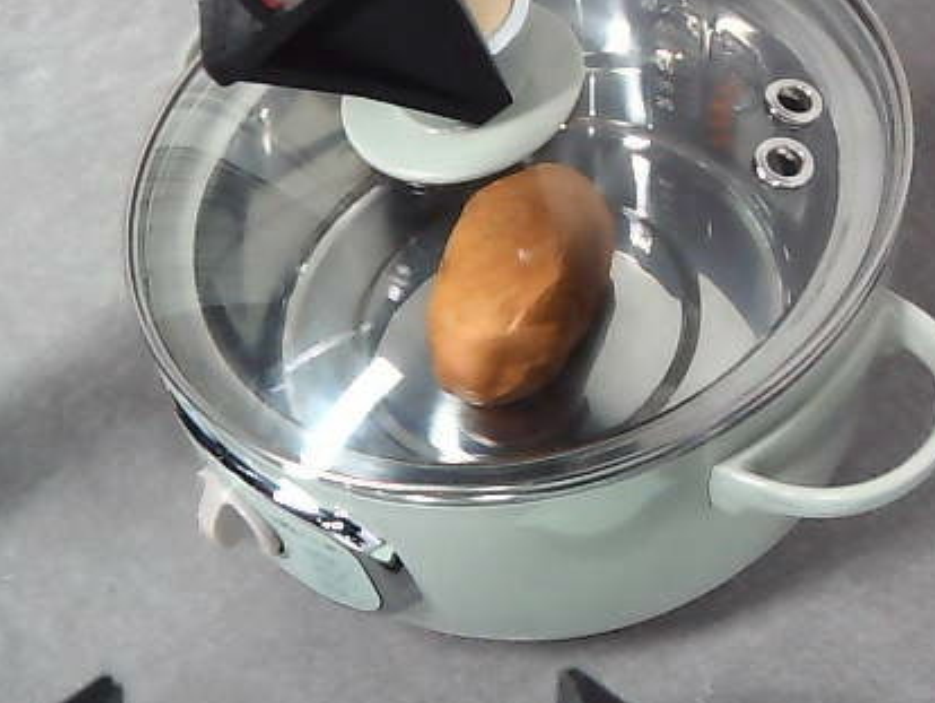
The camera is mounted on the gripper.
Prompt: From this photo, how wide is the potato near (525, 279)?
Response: About 6.0cm

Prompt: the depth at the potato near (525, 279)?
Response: About 34.0cm

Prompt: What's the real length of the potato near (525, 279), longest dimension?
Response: About 8.9cm

